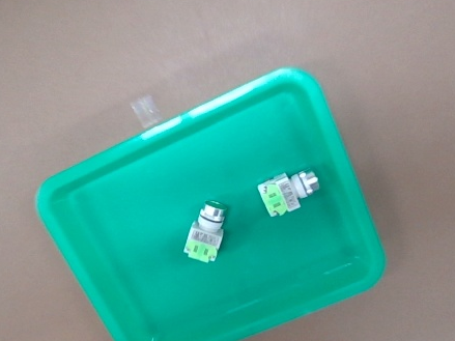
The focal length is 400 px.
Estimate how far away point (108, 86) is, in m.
0.434
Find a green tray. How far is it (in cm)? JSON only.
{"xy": [118, 212], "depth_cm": 47.0}
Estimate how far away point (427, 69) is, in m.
0.423
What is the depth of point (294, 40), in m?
0.416
